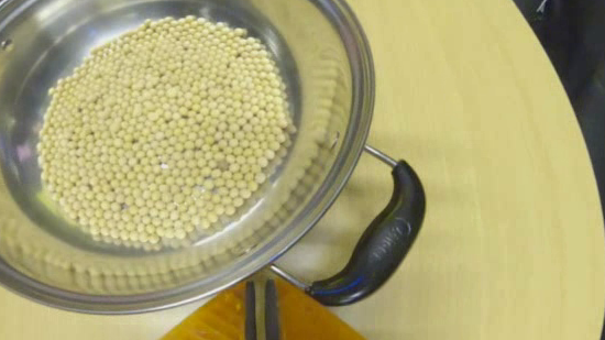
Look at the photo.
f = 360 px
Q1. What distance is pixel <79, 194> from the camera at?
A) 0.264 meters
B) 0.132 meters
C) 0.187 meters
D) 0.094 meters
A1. C

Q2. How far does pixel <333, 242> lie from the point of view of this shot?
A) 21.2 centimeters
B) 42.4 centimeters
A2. A

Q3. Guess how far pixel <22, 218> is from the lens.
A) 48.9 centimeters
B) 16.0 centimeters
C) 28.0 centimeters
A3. B

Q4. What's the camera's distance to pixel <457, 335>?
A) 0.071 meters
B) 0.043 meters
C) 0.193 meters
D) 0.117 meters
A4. C

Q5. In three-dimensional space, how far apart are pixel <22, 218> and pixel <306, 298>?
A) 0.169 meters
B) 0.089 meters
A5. A

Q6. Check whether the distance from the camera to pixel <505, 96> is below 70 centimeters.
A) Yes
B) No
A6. A

